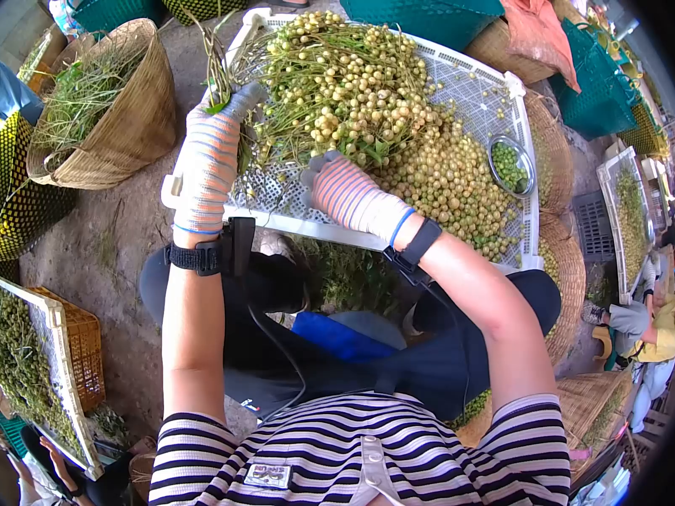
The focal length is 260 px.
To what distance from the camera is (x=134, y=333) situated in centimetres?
67.1

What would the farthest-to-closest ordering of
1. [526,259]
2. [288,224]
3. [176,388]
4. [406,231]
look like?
[526,259] → [288,224] → [406,231] → [176,388]

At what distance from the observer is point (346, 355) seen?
1.746 ft

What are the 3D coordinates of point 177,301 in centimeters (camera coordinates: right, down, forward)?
(-16.3, 5.1, 22.7)

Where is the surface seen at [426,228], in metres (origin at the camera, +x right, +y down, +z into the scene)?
(0.109, -0.030, 0.305)

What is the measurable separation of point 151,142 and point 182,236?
0.644 metres

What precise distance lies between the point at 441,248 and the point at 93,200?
3.958 feet

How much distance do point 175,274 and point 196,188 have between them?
0.092 metres

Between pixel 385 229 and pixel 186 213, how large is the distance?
24.0cm

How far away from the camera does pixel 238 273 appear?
0.280 metres

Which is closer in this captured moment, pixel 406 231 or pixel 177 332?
pixel 177 332

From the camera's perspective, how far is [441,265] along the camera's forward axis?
0.976 ft

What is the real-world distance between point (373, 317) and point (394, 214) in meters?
0.316

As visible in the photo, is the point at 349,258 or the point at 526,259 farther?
the point at 349,258

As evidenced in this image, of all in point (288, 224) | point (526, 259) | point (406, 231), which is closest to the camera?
point (406, 231)

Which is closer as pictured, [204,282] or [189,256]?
[189,256]

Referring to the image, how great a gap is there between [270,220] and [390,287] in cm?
45.9

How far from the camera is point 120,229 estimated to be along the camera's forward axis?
0.715 m

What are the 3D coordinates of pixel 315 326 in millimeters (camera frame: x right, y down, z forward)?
(-46, 160, 546)

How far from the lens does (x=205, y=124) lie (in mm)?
193

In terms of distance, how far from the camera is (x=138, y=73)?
0.371 metres

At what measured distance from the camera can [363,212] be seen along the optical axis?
339 millimetres

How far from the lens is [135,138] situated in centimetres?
50.3
